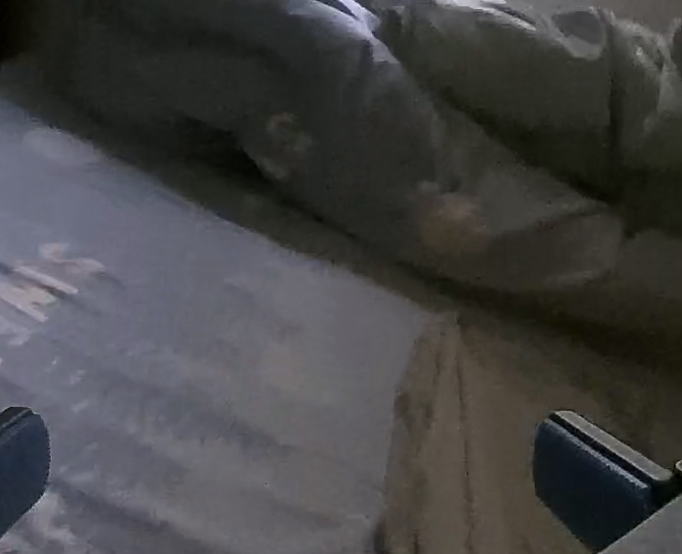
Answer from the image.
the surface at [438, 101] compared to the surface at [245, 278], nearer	The surface at [245, 278].
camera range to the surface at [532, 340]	77.1 centimetres.
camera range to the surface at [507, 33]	86.9 centimetres.
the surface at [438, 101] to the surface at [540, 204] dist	16.5 centimetres.
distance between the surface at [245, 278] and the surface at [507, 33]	44.6 centimetres.
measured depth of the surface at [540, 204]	83.2 centimetres.
